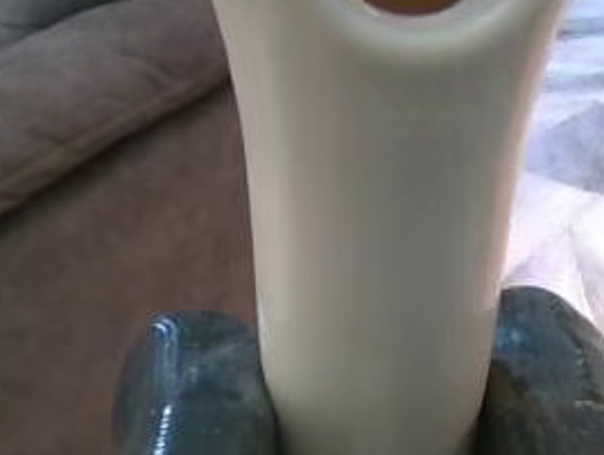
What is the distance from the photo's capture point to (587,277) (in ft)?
4.012

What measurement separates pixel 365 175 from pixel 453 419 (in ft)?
0.083

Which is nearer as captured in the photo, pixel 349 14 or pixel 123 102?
pixel 349 14

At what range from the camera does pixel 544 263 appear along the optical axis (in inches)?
49.72

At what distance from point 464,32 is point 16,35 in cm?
95.7

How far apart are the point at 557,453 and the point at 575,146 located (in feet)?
4.890

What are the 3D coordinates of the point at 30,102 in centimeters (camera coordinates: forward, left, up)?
(79.8, 23.0, 10.5)

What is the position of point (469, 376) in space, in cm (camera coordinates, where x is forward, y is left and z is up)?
(7.6, -1.4, -1.2)

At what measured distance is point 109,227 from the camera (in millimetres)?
841

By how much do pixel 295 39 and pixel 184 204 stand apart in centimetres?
82.6

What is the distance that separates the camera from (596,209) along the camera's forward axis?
4.405 feet

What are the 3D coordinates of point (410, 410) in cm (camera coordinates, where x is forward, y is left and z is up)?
(7.6, -0.9, -1.5)

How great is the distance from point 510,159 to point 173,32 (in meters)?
0.805

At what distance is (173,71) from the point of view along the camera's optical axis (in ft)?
2.758

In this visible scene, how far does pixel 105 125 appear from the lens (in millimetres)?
816

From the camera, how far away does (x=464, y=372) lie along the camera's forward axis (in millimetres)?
76

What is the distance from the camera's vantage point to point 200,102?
0.867 m

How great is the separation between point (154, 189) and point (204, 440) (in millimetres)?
799

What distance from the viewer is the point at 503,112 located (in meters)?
0.067
